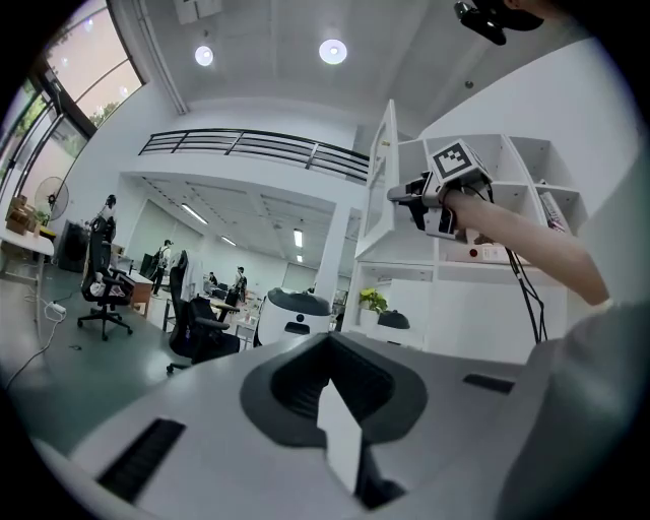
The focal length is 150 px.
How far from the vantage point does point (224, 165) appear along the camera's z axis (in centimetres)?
200.1

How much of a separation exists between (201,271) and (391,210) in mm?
1528

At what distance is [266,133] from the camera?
7.772ft

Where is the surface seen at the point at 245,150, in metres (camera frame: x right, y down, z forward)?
(-1.464, -1.958, 2.248)

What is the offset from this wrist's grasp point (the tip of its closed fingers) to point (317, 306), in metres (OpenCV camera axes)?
(-0.071, 0.281, 0.945)

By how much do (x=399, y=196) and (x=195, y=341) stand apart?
144.8 cm

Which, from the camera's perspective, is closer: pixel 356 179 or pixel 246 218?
pixel 356 179

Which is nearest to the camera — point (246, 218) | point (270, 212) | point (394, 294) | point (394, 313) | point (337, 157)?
point (394, 313)

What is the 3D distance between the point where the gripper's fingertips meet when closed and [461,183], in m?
0.304

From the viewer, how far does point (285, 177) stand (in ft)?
6.793

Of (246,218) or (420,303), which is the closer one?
(420,303)

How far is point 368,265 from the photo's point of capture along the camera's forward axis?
573 millimetres

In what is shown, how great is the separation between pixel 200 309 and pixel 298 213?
8.368 feet

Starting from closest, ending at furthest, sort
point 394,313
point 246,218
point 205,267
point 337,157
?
point 394,313 → point 337,157 → point 246,218 → point 205,267

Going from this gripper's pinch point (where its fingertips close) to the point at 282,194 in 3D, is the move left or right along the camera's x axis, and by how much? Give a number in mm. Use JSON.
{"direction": "left", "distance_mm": 680}

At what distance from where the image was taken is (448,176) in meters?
0.181

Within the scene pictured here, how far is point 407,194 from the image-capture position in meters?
0.256

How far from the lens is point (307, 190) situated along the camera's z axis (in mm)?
2082

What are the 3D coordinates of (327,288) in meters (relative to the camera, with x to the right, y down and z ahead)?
(0.015, 0.384, 1.934)

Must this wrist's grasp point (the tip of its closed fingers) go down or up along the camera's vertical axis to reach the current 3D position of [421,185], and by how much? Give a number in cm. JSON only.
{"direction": "up", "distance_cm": 18.2}

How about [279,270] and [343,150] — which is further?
[279,270]

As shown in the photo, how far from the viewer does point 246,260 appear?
18.424ft

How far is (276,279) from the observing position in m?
5.681

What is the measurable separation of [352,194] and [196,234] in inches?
257.57

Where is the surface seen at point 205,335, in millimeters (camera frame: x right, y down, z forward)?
(-853, 544, 854)

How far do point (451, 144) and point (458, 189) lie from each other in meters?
0.076

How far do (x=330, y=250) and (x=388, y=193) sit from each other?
1.724 m
